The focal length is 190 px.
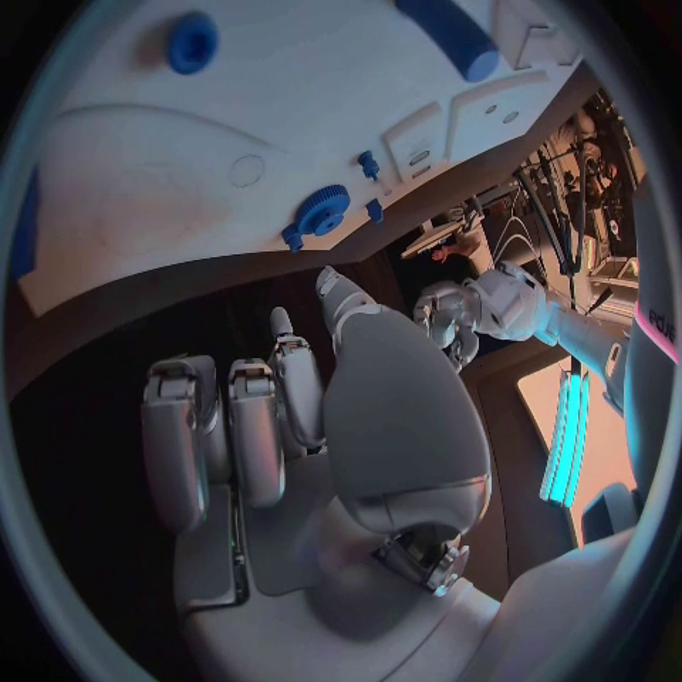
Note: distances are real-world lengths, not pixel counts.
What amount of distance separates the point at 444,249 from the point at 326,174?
2039 mm

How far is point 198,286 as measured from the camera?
0.204 metres

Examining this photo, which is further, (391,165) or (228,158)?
(391,165)

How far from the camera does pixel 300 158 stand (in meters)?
0.108

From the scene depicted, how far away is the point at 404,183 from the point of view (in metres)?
0.221

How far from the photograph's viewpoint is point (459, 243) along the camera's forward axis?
1551 mm

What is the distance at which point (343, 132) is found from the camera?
0.330 feet

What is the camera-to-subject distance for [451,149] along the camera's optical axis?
152mm

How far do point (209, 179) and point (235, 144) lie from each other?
0.024 m

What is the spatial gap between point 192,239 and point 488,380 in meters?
2.791

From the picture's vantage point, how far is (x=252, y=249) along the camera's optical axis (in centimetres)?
19.2

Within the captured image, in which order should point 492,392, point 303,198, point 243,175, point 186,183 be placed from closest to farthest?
1. point 186,183
2. point 243,175
3. point 303,198
4. point 492,392

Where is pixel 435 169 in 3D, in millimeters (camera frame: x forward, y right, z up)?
(198, 135, 185)

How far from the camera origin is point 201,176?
2.96 inches

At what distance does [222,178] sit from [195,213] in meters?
0.029

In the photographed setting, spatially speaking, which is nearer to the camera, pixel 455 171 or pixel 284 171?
pixel 284 171

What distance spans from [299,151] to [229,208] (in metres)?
0.059

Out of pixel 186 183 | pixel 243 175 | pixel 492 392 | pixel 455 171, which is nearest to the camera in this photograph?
pixel 186 183

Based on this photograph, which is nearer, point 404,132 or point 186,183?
point 186,183

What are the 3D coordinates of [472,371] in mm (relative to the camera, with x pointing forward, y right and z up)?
(2251, 1903, -340)

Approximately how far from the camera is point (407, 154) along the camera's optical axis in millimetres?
140

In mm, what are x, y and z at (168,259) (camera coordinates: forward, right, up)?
(113, -134, 53)

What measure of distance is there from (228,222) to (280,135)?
0.240 ft
